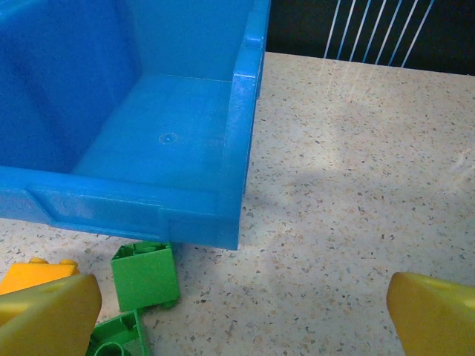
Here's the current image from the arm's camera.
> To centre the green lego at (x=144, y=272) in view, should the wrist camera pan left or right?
left
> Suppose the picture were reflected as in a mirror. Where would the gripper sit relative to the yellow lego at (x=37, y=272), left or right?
left
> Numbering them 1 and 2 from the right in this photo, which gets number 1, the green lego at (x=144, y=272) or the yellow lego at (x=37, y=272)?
the green lego
